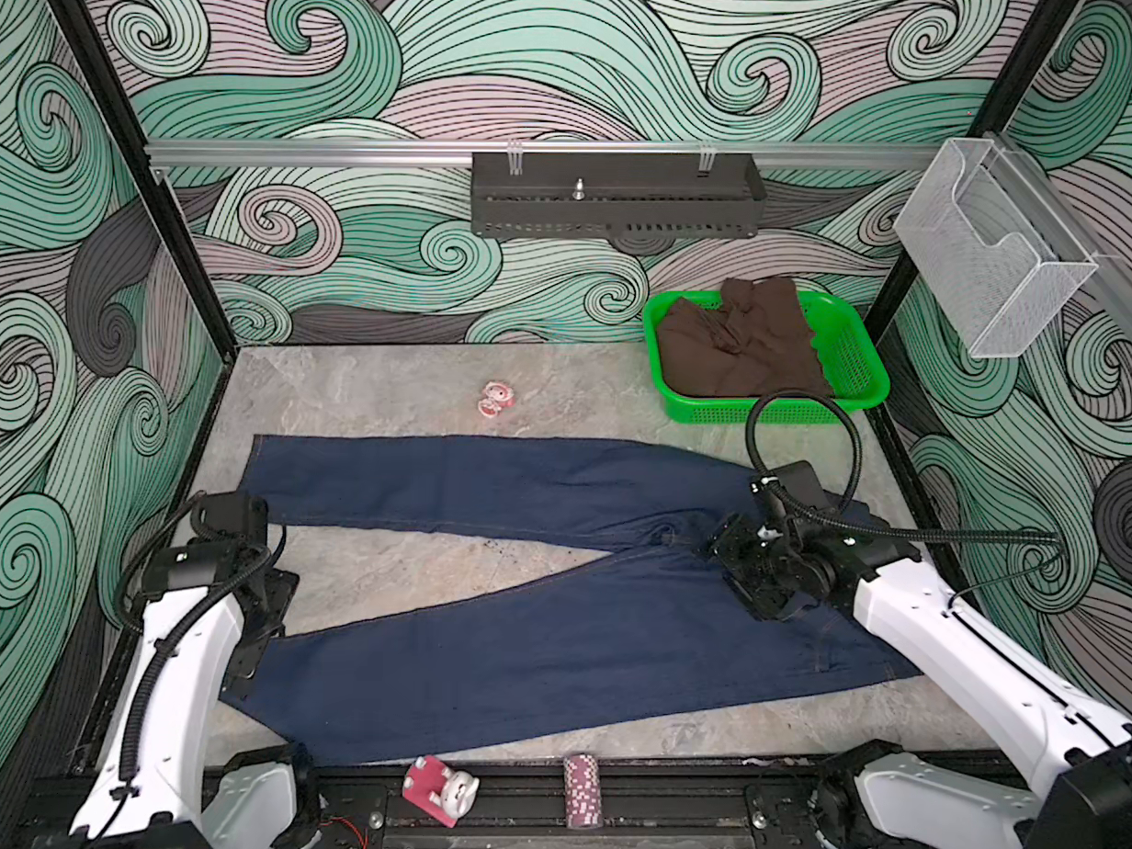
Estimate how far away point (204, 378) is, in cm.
121.1
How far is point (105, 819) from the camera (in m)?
0.40
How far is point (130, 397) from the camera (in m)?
0.98
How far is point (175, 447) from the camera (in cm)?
110.7
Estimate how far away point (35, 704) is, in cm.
77.9
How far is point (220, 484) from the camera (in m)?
1.04
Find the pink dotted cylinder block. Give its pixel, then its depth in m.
(582, 779), 0.747 m
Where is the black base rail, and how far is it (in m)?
(359, 806), 0.750 m
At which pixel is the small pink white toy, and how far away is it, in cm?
(497, 395), 113.1 cm
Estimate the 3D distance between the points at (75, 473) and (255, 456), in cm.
26.3
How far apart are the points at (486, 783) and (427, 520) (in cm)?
36.2
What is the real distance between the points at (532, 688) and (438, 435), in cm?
43.4
